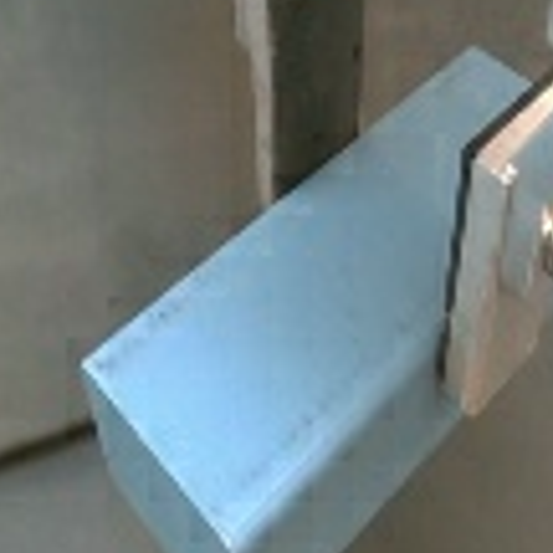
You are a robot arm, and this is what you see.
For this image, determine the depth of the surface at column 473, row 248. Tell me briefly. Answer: Along the camera's viewing axis, the surface at column 473, row 248 is 122 millimeters out.
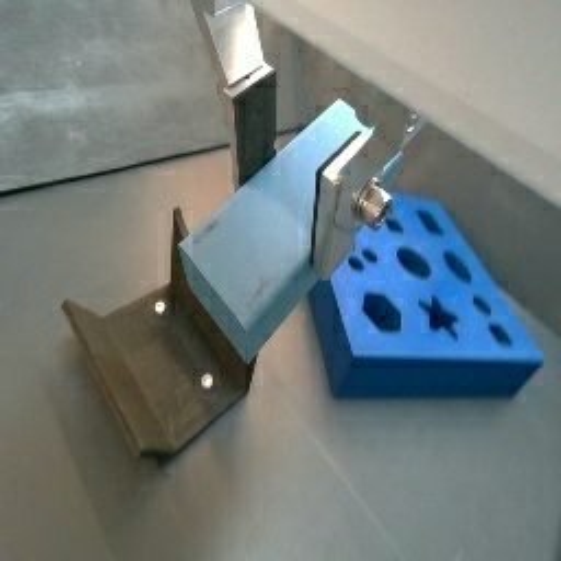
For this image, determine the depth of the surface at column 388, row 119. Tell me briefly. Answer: Along the camera's viewing axis, the surface at column 388, row 119 is 102 millimeters out.
